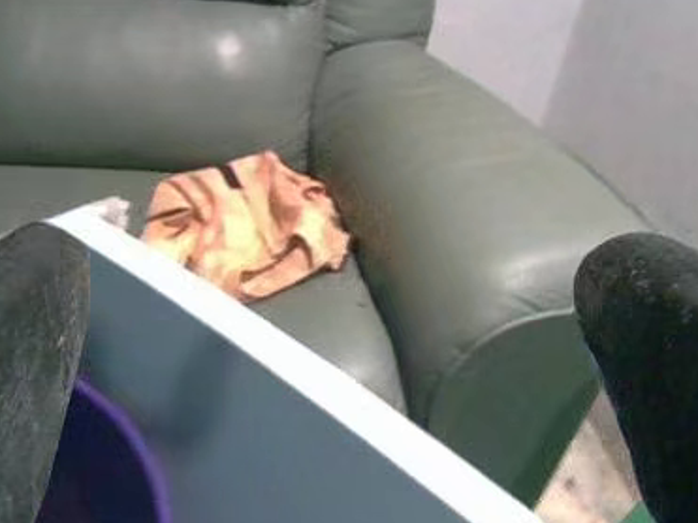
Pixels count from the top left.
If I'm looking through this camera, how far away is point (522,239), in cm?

Maybe 73 cm.

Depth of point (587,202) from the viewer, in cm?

Estimated at 78 cm.

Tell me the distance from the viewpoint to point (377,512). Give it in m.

That's 0.38 m.

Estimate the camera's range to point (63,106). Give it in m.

The depth is 0.94 m.

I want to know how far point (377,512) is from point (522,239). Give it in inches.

~16 in

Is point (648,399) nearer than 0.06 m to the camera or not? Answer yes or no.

No

